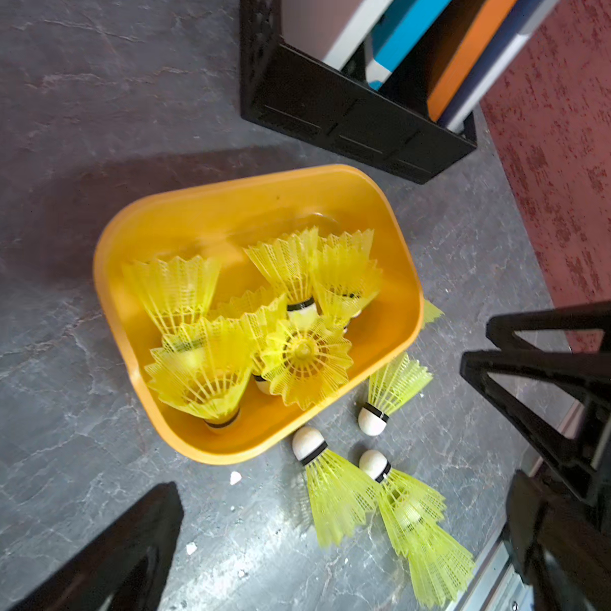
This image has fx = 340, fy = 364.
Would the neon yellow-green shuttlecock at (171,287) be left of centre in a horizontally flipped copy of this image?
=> no
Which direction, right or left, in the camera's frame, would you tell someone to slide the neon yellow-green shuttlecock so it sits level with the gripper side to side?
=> right
